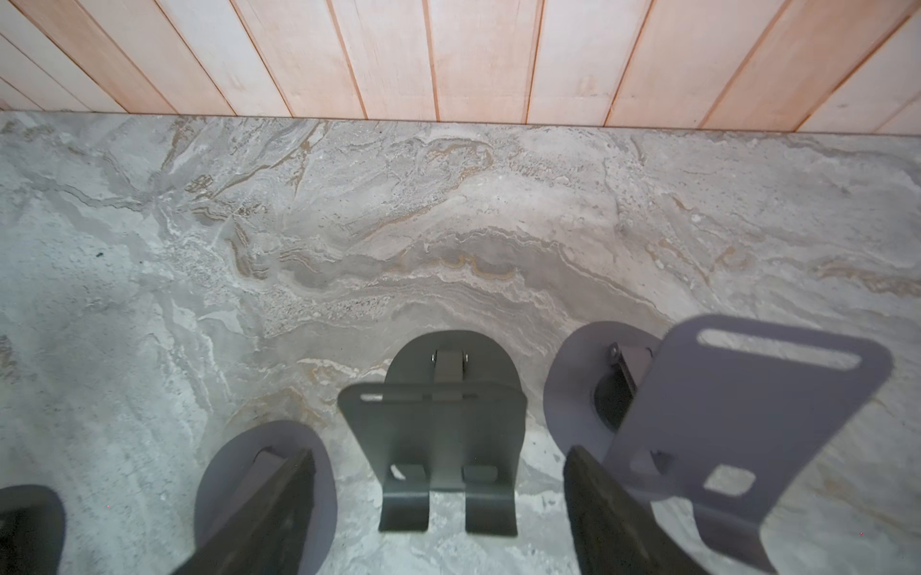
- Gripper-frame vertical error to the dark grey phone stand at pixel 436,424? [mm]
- up by 6 mm
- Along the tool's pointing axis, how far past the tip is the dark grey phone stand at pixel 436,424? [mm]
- 10 mm
